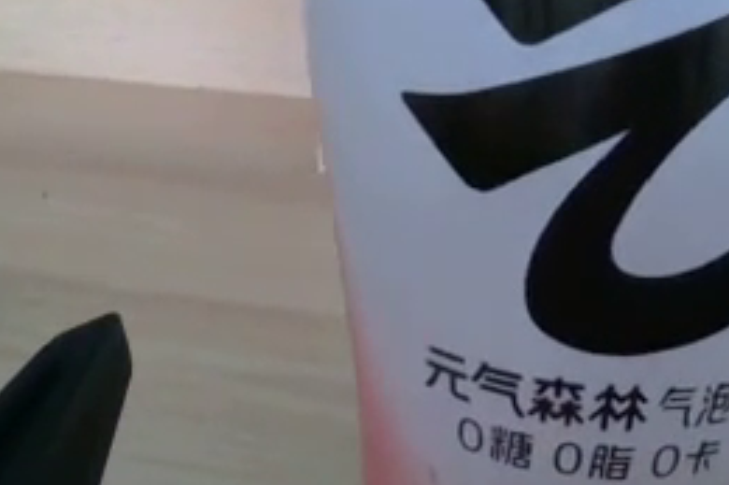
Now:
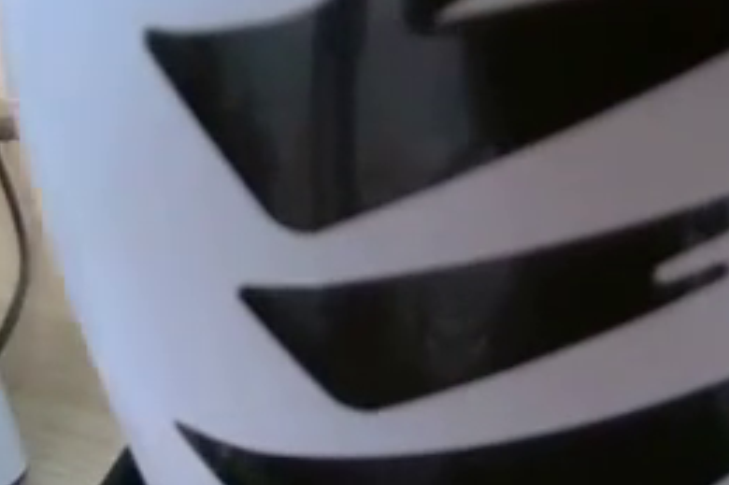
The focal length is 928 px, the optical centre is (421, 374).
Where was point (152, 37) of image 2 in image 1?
out of view
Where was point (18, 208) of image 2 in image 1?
out of view
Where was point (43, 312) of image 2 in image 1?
out of view
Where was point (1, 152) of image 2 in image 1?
out of view
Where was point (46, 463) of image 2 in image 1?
out of view
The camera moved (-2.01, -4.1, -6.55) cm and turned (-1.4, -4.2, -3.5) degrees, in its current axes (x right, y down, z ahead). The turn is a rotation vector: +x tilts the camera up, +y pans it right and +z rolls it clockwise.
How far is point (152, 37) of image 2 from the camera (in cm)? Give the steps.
Same point in image 1: out of view, so can't triangulate
Estimated depth ≈ 4.6 cm
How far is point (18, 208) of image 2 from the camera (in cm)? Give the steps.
Same point in image 1: out of view, so can't triangulate
Estimated depth ≈ 50.7 cm
